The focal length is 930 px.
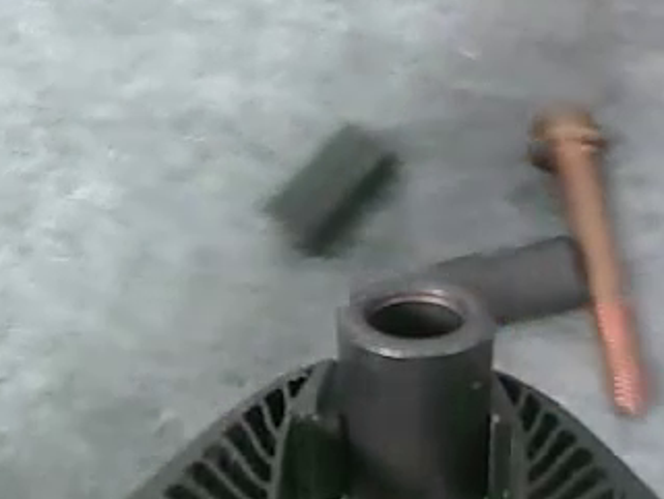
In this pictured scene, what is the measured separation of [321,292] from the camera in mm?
244

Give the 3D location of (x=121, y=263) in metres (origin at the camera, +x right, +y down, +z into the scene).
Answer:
(-0.056, 0.004, 0.263)

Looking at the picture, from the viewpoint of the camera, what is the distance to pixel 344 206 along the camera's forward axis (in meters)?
0.24

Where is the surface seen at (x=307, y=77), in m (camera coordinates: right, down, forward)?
(-0.007, -0.049, 0.268)

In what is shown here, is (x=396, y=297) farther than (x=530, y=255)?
No

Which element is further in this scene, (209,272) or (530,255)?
(209,272)

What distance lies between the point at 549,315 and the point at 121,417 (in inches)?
4.36

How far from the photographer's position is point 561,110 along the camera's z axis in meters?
0.23

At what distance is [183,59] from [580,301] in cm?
14.0

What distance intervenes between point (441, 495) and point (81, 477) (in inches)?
5.78

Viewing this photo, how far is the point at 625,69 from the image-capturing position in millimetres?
241

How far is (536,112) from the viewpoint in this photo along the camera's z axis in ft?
0.80

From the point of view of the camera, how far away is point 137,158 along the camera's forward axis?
0.27 metres

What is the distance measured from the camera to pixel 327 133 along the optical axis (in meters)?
0.26

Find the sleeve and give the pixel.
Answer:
(408, 458)

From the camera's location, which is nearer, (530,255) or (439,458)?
(439,458)

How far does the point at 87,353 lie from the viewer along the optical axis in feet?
0.84

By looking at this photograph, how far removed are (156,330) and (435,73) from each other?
10.2 centimetres

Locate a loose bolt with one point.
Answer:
(590,241)
